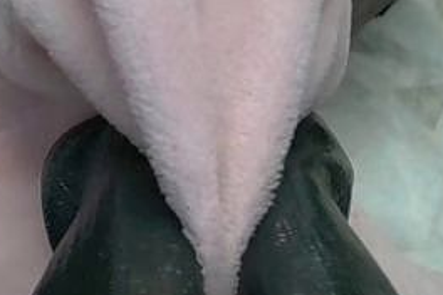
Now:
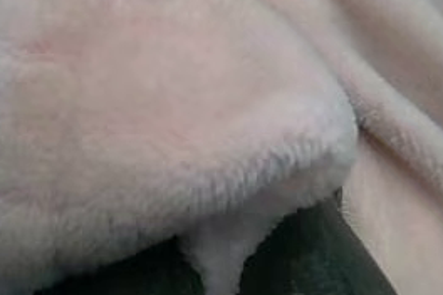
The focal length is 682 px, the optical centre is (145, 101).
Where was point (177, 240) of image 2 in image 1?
on the gripper
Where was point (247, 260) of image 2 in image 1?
on the gripper
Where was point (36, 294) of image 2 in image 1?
on the gripper
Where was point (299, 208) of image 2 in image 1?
on the gripper
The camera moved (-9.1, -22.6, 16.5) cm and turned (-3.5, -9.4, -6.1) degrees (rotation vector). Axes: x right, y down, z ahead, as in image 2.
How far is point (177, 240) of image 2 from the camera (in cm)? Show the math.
In image 1: it moves with the camera, so can't triangulate
Depth by eye ≈ 6.3 cm
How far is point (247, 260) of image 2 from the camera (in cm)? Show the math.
In image 1: it moves with the camera, so can't triangulate
Depth by eye ≈ 6.4 cm
